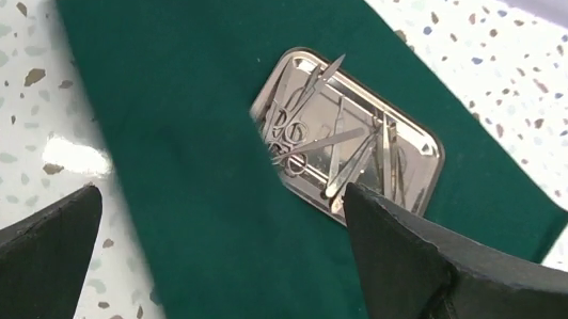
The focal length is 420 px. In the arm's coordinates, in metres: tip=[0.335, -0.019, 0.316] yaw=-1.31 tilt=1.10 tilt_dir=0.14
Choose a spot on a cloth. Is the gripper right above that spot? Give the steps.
Cloth: pixel (178, 44)
Spot straight below the gripper: (165, 214)
Gap right in the picture ≈ 0.007 m
Gap up in the picture ≈ 0.192 m
Picture right, in the arm's axes = (cos(yaw), sin(yaw)) = (cos(-1.31), sin(-1.31)) = (0.258, -0.966)
Picture up, in the arm's axes = (-sin(yaw), cos(yaw)) = (0.966, 0.258)
Move = gap right × picture right + gap up × picture up = 0.007 × (0.258, -0.966) + 0.192 × (0.966, 0.258) = (0.187, 0.043) m
Target = tip + move = (0.335, -0.019) + (0.187, 0.043) = (0.522, 0.024) m
Distance to move = √(0.187² + 0.043²) = 0.192 m
Lined up (within 0.02 m)? 0.192 ≥ 0.02, so no
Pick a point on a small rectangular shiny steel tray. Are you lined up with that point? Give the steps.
Small rectangular shiny steel tray: pixel (332, 134)
Spot straight below the gripper: (165, 214)
Gap right in the picture ≈ 0.195 m
Gap up in the picture ≈ 0.094 m
Picture right, in the arm's axes = (cos(yaw), sin(yaw)) = (cos(-1.31), sin(-1.31)) = (0.258, -0.966)
Picture up, in the arm's axes = (-sin(yaw), cos(yaw)) = (0.966, 0.258)
Move = gap right × picture right + gap up × picture up = 0.195 × (0.258, -0.966) + 0.094 × (0.966, 0.258) = (0.141, -0.164) m
Target = tip + move = (0.335, -0.019) + (0.141, -0.164) = (0.476, -0.183) m
Distance to move = √(0.141² + (-0.164)²) = 0.216 m
Lined up (within 0.02 m)? 0.216 ≥ 0.02, so no
